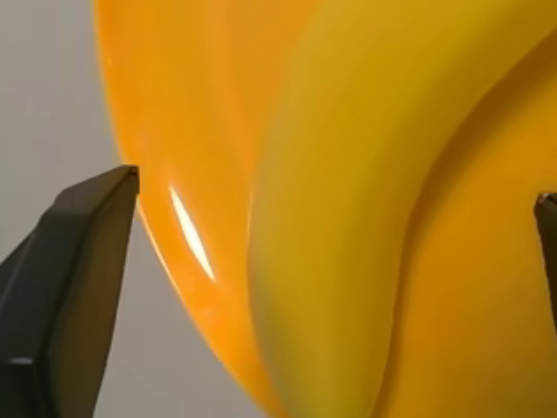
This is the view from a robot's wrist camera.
Q1. Of the two, the surface at (214, 181) and the banana near (467, 41), which one is farther back?
Options: the surface at (214, 181) | the banana near (467, 41)
A1. the surface at (214, 181)

Q2. Distance between the banana near (467, 41) and the surface at (214, 181) please
Options: 2.7 cm | 19.0 cm | 9.9 cm | 5.2 cm
A2. 9.9 cm

Q3. Under 40 cm from the camera, the surface at (239, 92)?
Options: No | Yes
A3. Yes

Q4. How far into the scene is the surface at (305, 206), counting from the camera?
Options: 24.0 cm | 12.3 cm
A4. 12.3 cm

Q5. Quick check: how far is the surface at (239, 92) from the surface at (541, 25)?
Options: 14.2 cm | 22.8 cm | 36.7 cm | 8.8 cm
A5. 8.8 cm

Q6. Let me know the depth of the surface at (168, 154).
Options: 11.2 cm | 19.3 cm
A6. 19.3 cm

Q7. Please report the distance between the lens and the surface at (538, 68).
Options: 23.5 cm | 11.6 cm | 2.8 cm | 5.7 cm
A7. 11.6 cm

Q8. Q: distance between the surface at (305, 206) and the surface at (538, 68)?
Options: 4.6 cm | 7.2 cm
A8. 4.6 cm

